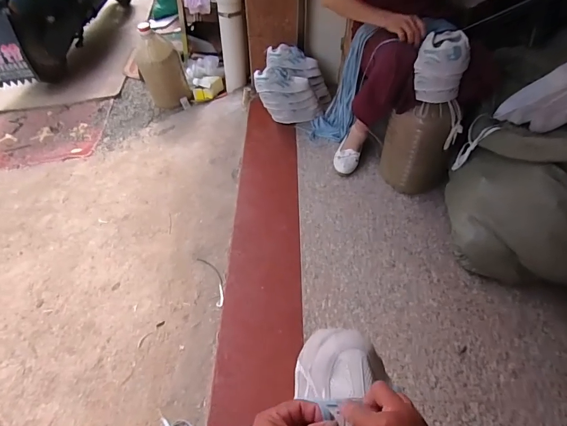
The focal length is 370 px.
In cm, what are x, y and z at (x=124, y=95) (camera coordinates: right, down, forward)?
(-80.4, -59.1, 187.3)

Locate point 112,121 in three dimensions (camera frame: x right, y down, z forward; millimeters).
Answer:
(-817, -437, 1772)

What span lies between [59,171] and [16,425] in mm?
991

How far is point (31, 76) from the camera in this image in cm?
181.5

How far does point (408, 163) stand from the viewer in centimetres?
121.7

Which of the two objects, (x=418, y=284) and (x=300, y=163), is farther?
(x=300, y=163)

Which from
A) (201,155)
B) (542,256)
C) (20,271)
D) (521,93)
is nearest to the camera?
(542,256)

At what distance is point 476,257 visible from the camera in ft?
3.347

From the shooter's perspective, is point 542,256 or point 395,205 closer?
point 542,256

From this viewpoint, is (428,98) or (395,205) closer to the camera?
(428,98)

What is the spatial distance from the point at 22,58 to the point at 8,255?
3.436 ft

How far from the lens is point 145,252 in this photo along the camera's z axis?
3.900 feet

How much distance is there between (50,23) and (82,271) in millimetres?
1407

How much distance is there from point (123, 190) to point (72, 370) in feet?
2.225

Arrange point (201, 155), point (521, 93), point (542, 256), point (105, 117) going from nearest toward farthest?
point (542, 256)
point (521, 93)
point (201, 155)
point (105, 117)

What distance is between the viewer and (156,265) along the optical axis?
114.8 centimetres

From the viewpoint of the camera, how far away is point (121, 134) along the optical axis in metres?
1.708

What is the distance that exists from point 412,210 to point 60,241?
1190 mm

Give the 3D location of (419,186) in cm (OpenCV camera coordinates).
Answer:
(45.9, -9.0, 125.0)

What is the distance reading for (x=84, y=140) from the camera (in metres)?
1.688

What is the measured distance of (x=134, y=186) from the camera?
55.64 inches

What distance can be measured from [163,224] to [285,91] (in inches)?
26.87

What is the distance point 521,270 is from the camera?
3.136ft
